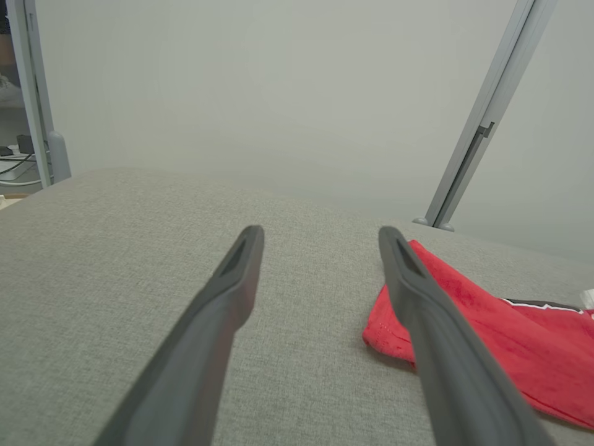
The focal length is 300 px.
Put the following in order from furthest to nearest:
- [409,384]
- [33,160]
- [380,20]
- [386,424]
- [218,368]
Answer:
[33,160], [380,20], [409,384], [386,424], [218,368]

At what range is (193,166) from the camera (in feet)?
2.609

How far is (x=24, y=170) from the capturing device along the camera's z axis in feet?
3.659

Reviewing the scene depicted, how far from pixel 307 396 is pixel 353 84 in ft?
1.956

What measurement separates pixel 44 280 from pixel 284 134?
1.775ft

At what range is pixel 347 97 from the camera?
0.637 m

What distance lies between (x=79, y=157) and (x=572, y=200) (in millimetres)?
1262

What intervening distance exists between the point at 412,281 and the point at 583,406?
0.812ft

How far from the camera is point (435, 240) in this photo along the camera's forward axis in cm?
41.4

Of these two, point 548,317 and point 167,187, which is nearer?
point 548,317

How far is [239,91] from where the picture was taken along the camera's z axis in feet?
2.229

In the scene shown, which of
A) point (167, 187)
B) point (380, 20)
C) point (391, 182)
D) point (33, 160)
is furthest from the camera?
point (33, 160)

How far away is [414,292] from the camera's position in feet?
0.239

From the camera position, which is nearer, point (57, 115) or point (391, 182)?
point (391, 182)

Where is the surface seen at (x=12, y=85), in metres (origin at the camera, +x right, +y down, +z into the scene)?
(-1.436, -0.694, 1.583)

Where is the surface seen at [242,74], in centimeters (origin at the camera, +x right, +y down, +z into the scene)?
(-11.8, -32.2, 65.9)

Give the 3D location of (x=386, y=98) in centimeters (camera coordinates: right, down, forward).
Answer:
(19.1, -26.7, 62.1)

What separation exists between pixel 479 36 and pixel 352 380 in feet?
2.132

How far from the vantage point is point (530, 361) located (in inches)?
8.26

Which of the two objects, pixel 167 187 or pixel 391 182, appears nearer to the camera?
pixel 167 187

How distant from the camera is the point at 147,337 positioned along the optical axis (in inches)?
9.00

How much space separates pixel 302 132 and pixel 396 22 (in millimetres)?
291

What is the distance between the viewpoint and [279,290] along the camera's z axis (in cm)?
28.0
